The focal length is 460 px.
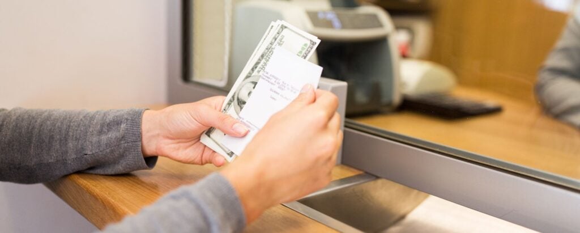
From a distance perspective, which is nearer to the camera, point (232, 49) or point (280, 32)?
point (280, 32)

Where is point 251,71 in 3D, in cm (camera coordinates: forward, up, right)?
(61, 6, -5)

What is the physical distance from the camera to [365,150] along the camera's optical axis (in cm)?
78

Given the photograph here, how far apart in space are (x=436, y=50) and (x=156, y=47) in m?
0.98

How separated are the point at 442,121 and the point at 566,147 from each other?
27 centimetres

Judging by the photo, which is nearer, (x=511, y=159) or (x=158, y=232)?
(x=158, y=232)

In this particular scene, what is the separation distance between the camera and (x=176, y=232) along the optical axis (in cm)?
39

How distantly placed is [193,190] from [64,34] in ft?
2.36

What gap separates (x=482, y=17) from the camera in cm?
159

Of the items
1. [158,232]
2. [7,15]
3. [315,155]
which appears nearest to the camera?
[158,232]

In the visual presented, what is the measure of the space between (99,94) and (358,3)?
686mm

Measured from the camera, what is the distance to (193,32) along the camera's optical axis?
1135mm

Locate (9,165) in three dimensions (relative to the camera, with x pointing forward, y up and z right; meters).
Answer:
(0.65, -0.07, -0.40)

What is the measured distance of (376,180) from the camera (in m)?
0.77

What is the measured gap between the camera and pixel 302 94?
0.52 metres

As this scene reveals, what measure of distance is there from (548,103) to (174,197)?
1.08 meters

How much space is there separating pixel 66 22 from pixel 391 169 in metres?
0.73

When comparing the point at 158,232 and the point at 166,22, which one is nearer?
the point at 158,232

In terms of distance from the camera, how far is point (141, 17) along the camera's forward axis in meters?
1.09

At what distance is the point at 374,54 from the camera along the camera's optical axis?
44.3 inches

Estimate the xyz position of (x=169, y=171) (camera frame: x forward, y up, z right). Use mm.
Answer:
(709, -86, -188)

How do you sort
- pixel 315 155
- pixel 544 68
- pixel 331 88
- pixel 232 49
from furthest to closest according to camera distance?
pixel 544 68 > pixel 232 49 > pixel 331 88 > pixel 315 155

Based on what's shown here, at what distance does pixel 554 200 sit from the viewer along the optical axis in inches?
22.6
